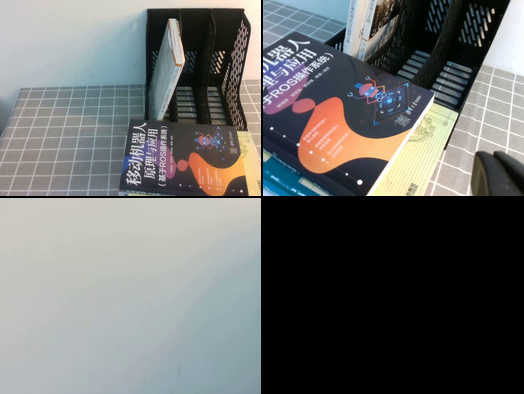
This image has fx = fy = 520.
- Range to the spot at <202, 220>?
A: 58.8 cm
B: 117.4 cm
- A
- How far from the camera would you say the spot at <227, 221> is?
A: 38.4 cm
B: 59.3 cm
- B
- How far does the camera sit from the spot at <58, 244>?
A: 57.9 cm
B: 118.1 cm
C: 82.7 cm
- A
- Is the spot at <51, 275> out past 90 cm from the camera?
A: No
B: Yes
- A
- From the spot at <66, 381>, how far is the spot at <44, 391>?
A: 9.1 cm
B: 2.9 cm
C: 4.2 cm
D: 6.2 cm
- B
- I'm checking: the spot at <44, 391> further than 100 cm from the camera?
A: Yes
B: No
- B
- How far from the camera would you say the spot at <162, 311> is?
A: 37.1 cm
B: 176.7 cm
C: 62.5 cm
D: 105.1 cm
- C
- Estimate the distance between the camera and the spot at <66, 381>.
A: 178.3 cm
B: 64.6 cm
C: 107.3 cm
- B
